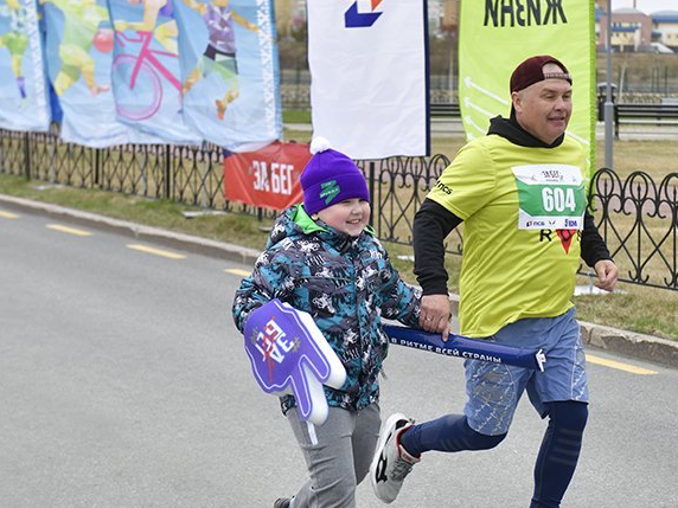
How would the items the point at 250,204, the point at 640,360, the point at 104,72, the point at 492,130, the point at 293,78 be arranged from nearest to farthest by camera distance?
1. the point at 492,130
2. the point at 640,360
3. the point at 250,204
4. the point at 104,72
5. the point at 293,78

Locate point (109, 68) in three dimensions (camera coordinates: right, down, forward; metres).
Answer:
(-2.96, -2.41, 18.42)

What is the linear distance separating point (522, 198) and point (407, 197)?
12554mm

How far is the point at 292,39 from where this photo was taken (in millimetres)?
67631

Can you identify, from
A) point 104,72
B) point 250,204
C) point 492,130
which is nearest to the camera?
point 492,130

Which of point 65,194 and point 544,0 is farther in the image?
point 65,194

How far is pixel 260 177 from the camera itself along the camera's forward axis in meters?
15.0

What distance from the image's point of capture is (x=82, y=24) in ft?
61.6

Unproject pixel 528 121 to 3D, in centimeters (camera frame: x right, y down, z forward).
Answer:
(70, -49, 522)

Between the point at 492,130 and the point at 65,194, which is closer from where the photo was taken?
the point at 492,130

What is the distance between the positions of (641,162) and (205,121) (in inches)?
475

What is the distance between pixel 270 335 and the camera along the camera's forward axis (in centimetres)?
449

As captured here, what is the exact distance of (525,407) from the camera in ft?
25.8

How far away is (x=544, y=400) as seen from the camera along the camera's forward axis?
5199 millimetres

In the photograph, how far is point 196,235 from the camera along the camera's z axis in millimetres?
14988

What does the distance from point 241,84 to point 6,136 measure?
12.0 meters

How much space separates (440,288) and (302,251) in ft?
2.03

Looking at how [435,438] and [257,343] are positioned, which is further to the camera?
[435,438]

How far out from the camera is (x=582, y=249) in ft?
18.2

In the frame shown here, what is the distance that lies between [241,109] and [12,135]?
11693 millimetres

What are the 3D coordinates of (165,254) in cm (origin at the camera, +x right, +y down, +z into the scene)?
(-175, 0, 1436)

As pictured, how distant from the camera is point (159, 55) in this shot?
55.4ft

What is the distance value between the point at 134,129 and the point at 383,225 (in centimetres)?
383
